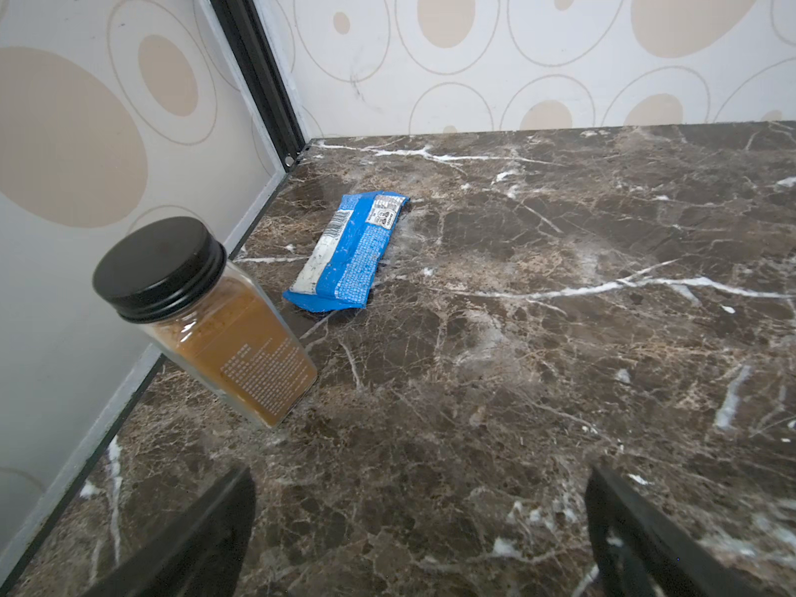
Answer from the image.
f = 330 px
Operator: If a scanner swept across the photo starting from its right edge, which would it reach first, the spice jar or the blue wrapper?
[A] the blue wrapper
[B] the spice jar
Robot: [A] the blue wrapper
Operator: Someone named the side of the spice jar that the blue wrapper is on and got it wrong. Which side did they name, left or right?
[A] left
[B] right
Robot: [A] left
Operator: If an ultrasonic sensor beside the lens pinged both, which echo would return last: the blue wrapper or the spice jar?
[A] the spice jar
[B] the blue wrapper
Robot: [B] the blue wrapper
